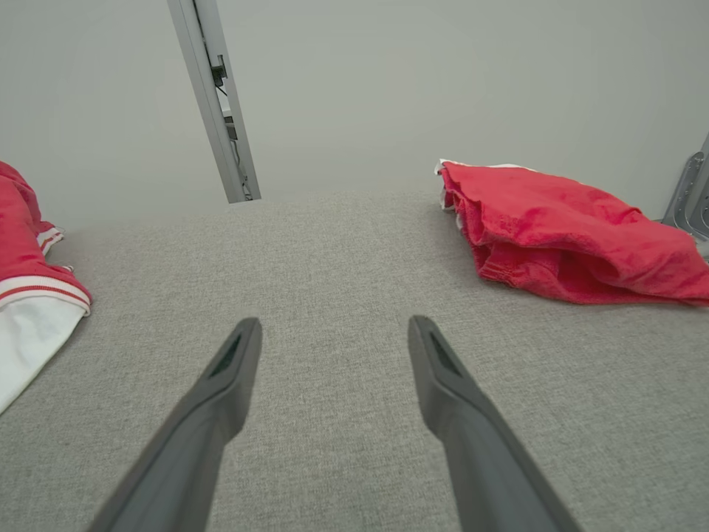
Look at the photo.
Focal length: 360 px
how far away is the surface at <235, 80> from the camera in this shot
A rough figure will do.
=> 0.60 metres.
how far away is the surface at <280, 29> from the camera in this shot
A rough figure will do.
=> 0.57 metres.
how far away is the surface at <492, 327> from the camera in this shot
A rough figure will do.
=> 0.21 metres.
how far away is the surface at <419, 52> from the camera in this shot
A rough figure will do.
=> 0.63 metres.
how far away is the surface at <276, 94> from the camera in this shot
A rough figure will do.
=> 0.62 metres.
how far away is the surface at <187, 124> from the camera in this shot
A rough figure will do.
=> 0.61 metres.
